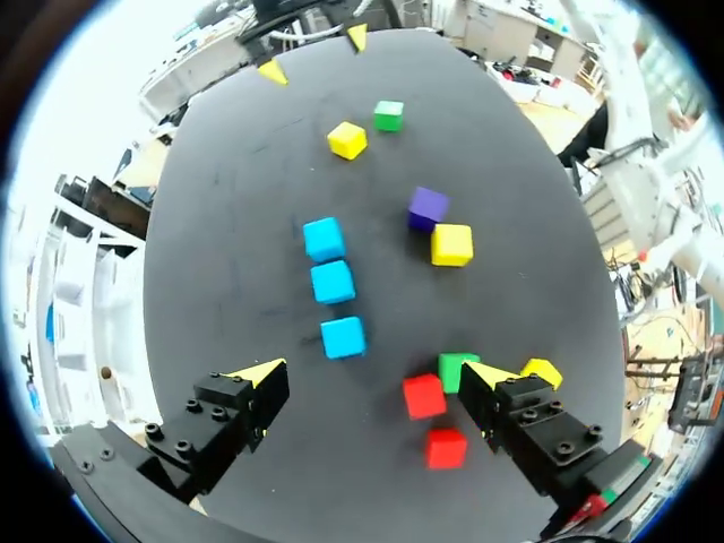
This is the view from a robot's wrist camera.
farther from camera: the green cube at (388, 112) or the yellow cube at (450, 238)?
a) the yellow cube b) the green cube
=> b
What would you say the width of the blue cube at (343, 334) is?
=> 0.035 m
